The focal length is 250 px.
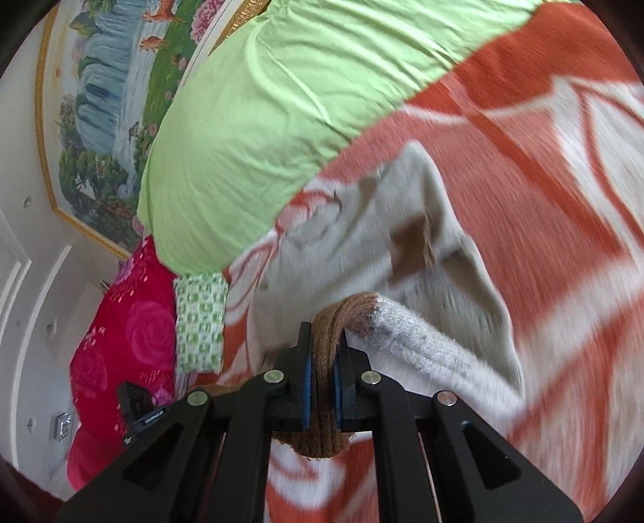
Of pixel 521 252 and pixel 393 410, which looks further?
pixel 521 252

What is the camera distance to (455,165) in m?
0.257

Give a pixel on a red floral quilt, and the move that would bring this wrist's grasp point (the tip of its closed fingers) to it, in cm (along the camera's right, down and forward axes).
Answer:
(121, 322), offset (-69.7, 15.9, 52.0)

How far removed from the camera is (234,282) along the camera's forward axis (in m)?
0.804

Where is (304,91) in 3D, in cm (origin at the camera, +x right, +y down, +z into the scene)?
(-2.6, -29.2, 34.1)

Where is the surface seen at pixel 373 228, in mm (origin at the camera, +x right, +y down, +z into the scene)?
(74, -53, 339)

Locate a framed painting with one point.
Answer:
(105, 101)

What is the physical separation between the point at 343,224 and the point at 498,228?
0.859ft

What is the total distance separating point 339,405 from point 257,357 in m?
0.503

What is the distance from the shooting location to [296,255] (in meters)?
0.501

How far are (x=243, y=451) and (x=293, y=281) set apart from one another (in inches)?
16.02

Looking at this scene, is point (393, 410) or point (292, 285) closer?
point (393, 410)

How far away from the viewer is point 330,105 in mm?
347

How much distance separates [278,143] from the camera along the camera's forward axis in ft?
1.345

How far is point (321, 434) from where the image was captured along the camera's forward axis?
8.2 centimetres

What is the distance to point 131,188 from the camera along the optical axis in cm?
83.9

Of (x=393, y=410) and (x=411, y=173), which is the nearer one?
(x=393, y=410)

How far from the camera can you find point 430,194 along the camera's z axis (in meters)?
0.261

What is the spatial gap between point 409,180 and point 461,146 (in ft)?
0.288
